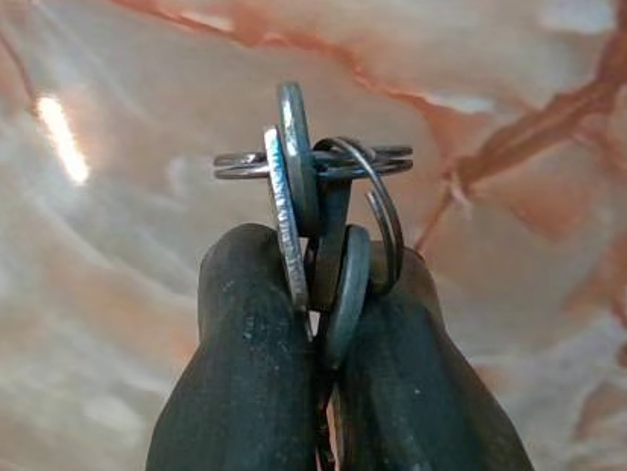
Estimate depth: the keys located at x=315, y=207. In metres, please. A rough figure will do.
The depth is 0.08 metres.
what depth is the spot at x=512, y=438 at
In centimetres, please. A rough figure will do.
The depth is 6 centimetres.
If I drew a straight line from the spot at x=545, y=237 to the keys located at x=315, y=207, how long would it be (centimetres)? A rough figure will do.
approx 11 centimetres
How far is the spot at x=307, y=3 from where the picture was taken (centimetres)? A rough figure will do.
It's about 15 centimetres away.
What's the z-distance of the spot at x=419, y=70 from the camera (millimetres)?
Roughly 155 millimetres.
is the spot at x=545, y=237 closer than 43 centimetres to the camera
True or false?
true
